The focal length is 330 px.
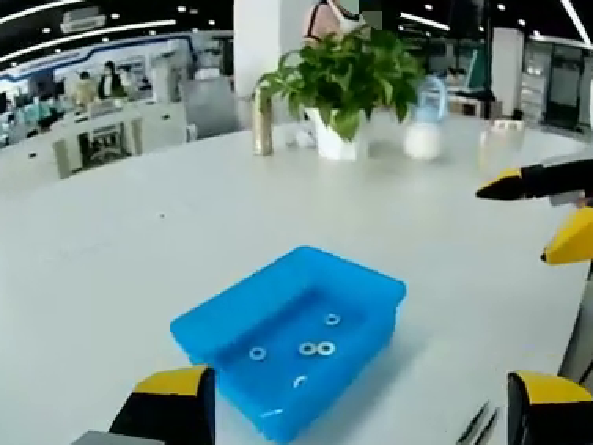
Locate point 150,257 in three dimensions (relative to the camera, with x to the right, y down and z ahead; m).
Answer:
(-0.212, 0.049, 0.441)

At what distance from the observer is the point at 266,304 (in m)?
0.314

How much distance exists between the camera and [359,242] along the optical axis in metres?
0.443

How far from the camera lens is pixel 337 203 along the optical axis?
1.851 ft

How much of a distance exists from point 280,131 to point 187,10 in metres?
4.535

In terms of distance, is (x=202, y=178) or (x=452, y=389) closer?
(x=452, y=389)

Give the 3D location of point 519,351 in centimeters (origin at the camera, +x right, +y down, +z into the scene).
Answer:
(19.9, 12.4, 23.8)

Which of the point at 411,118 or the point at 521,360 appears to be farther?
the point at 411,118

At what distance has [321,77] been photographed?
0.681 meters

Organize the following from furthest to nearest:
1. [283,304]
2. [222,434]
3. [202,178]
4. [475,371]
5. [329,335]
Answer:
[202,178] > [283,304] > [329,335] > [475,371] > [222,434]

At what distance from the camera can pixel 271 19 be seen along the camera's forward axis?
264.8 centimetres

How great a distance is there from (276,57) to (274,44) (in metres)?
0.124

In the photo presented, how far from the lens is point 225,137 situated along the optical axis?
113.4 cm

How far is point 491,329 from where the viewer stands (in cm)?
27.1

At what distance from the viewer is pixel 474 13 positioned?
1.567 m

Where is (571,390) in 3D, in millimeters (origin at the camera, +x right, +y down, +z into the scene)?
(83, 56, 68)

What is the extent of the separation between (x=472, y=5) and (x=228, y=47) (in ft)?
13.106

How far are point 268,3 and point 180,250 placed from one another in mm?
2985

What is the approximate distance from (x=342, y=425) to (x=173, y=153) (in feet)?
3.111

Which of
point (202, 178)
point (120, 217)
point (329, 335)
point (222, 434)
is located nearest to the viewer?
point (222, 434)

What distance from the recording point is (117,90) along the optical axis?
4316 mm

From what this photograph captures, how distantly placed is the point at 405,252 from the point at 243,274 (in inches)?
8.16

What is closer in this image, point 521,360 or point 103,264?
point 521,360
